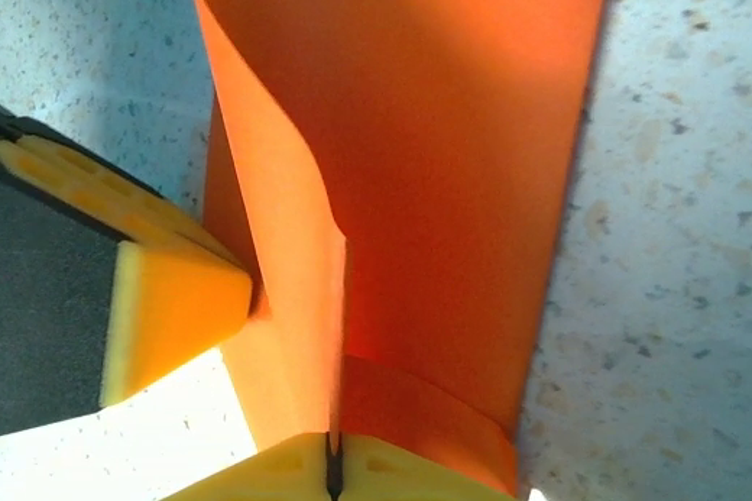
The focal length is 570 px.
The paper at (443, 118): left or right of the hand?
Right
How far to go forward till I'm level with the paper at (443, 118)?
37 millimetres
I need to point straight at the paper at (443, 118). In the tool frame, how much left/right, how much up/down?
Right by 20 millimetres and up by 49 millimetres
